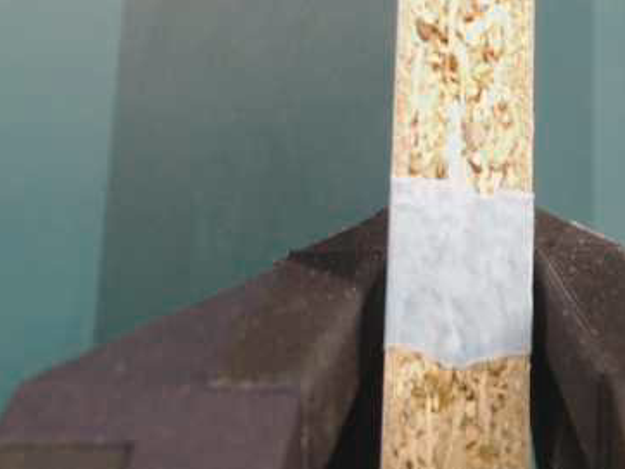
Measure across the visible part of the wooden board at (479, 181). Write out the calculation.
True size ≈ 1.5 cm
Edges: (391, 181), (532, 181)
Size in the image = 532 - 391 = 141 px
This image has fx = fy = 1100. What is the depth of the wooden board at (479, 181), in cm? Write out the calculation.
Distance from the camera = focal length × true size / size in the image = 1100 × 1.5 / 141 = 11.7 cm
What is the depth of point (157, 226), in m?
0.180
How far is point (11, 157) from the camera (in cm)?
18.0
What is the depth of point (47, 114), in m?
0.182
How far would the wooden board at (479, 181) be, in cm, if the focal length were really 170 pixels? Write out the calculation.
Distance from the camera = focal length × true size / size in the image = 170 × 1.5 / 141 = 1.8 cm
